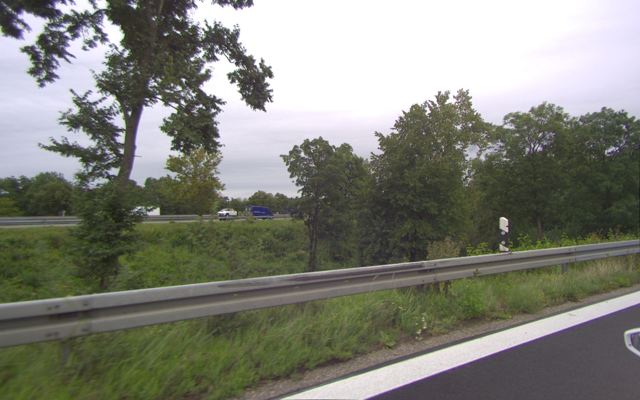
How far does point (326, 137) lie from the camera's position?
117ft

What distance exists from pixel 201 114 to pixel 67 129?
3.28 m

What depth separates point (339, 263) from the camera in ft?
142

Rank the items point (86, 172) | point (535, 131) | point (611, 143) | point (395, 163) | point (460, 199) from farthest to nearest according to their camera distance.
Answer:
point (611, 143)
point (535, 131)
point (395, 163)
point (460, 199)
point (86, 172)

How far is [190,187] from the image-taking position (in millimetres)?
35286

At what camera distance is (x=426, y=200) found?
19.2 m

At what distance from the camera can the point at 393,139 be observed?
2066cm

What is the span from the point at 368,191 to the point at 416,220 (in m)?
3.49

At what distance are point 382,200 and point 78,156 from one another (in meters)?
17.1

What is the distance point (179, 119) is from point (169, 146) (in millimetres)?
905

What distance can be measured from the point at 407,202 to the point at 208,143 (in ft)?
44.1

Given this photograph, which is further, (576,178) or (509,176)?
(576,178)

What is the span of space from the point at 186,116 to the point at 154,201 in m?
2.43

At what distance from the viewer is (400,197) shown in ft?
65.1

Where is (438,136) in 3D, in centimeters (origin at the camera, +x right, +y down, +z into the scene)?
(733, -404, 2077)

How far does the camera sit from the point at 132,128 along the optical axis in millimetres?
8892

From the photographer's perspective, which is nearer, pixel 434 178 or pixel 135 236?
pixel 135 236

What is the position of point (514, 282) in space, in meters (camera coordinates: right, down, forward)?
(2.79, 1.11, 4.76)

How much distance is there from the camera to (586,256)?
790 cm

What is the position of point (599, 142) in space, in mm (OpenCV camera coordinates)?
(25623, -5291, 30326)

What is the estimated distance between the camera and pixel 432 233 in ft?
64.6

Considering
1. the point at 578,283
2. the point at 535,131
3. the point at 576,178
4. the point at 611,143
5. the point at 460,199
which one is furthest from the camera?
the point at 576,178

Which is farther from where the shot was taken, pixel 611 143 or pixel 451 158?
pixel 611 143
